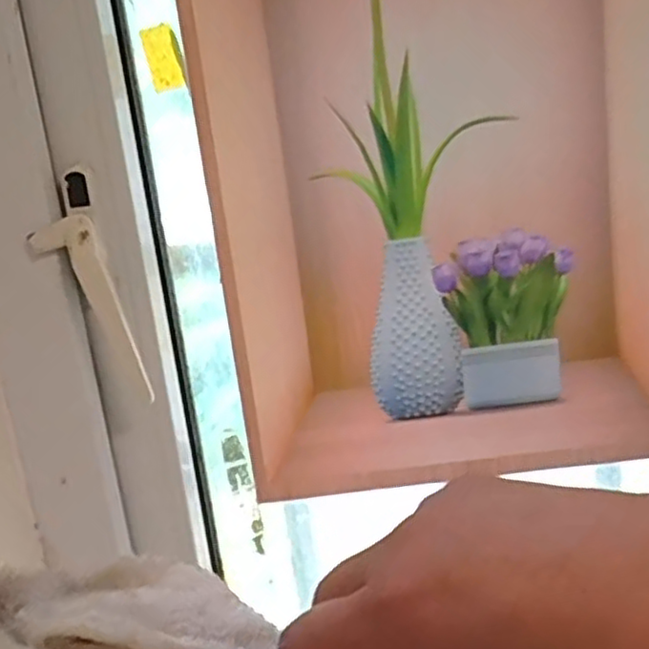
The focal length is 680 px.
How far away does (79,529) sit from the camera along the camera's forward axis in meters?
0.43

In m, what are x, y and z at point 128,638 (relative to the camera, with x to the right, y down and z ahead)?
(-0.052, 0.083, 0.180)

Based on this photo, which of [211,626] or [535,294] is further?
[535,294]

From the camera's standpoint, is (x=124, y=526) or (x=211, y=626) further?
(x=124, y=526)

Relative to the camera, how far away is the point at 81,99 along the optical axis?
1.279ft

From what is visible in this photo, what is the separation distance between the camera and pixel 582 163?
16.79 inches

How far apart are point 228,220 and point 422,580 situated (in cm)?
29.8

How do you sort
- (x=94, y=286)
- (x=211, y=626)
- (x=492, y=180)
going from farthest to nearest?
(x=492, y=180) > (x=94, y=286) > (x=211, y=626)

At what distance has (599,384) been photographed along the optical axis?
45.7 centimetres

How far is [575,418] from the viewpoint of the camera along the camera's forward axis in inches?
18.05

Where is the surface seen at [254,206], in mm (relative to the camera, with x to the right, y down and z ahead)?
(-44, -74, 428)

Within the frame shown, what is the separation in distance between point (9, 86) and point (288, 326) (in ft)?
0.69

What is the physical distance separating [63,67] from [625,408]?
40.8 centimetres

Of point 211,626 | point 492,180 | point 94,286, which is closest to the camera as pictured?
point 211,626

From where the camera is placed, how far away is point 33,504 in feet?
1.40

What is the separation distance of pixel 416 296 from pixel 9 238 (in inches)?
9.74

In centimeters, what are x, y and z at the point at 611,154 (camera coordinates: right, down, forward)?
(17.8, -10.6, 42.5)

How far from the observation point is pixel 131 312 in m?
0.42

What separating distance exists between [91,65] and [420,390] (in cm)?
28.3

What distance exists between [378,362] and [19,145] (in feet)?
0.82

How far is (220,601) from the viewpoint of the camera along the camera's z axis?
0.720ft

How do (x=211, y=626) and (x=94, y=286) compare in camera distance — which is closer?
(x=211, y=626)

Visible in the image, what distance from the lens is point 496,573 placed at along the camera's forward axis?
17.9 cm
